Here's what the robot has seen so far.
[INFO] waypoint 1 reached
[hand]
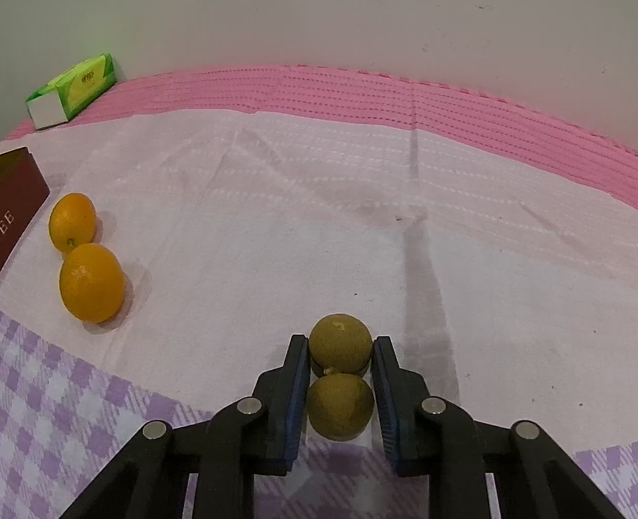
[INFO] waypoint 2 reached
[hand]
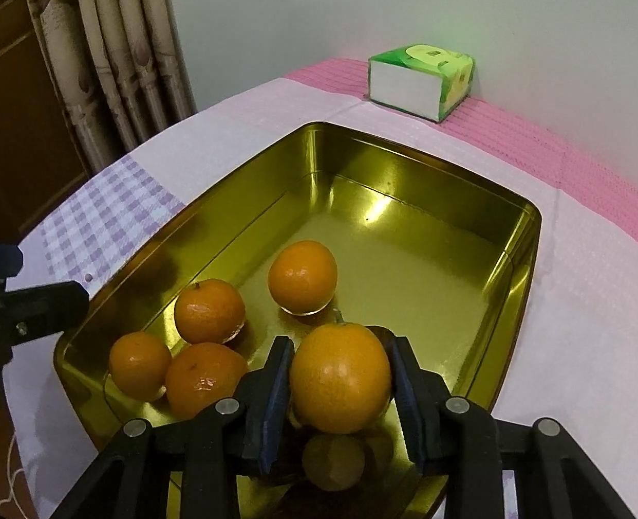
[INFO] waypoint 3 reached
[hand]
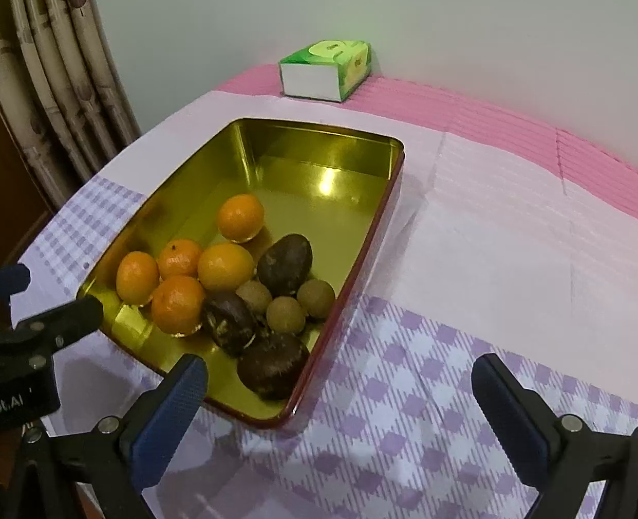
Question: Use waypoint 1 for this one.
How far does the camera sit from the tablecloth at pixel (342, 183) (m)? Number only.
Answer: 0.196

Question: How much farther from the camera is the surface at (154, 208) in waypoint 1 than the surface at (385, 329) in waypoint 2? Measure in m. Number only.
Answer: 0.047

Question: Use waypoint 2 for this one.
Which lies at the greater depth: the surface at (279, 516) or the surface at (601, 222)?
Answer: surface at (601, 222)

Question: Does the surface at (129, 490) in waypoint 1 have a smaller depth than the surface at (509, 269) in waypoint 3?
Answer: yes

